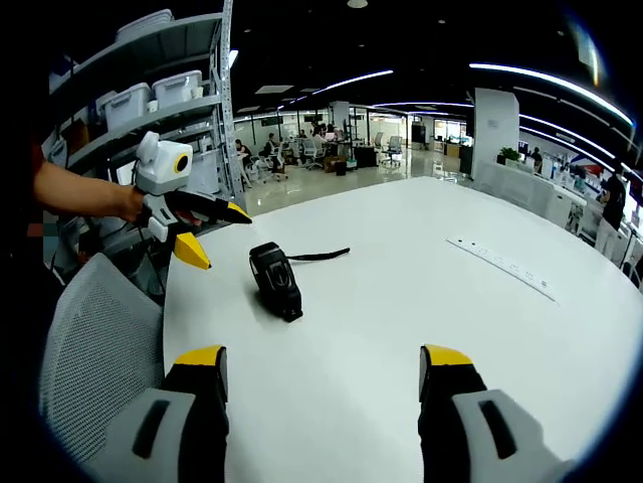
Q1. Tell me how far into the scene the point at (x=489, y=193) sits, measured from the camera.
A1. roughly 77 centimetres

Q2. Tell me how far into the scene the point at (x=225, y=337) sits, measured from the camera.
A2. roughly 25 centimetres

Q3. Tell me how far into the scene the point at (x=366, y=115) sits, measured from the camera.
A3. roughly 512 centimetres

